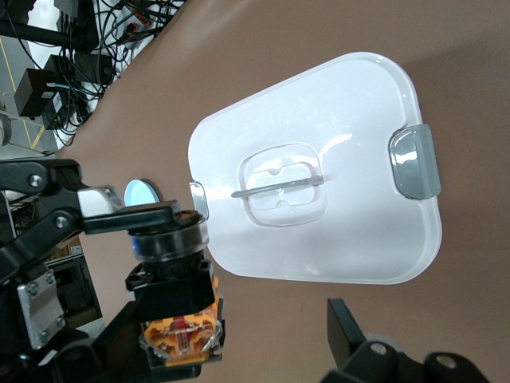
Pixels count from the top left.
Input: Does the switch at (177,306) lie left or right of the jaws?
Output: left
